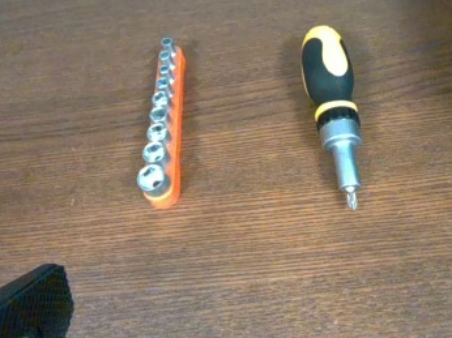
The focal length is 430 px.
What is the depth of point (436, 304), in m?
0.194
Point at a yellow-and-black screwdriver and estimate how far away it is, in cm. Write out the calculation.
Position in the image: (325, 61)
Endpoints: (316, 121), (357, 113)
Size in pixels = √((357 - 316)² + (121 - 113)²) = 42 px
Real size ≈ 2.3 cm
Depth = focal length × real size / size in pixels = 430 × 2.3 / 42 = 23.5 cm
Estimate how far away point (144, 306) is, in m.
0.210
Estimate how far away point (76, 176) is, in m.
0.260
